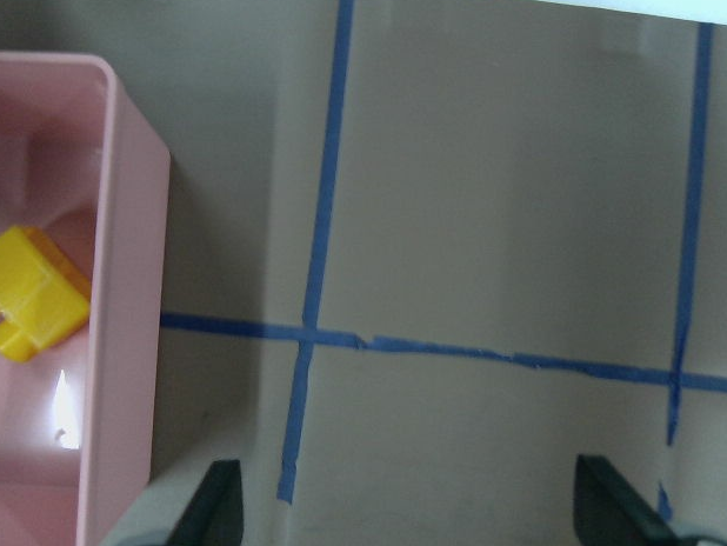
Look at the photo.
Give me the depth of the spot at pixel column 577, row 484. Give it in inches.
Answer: around 5.7 inches
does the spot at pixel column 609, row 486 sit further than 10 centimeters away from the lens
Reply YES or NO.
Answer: YES
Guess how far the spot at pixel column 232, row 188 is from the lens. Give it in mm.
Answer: around 355 millimeters
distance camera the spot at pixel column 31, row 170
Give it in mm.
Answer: around 353 millimeters
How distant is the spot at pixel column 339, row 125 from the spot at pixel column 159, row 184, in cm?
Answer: around 11.9 centimeters
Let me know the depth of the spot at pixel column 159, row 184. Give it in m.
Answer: around 0.324 meters
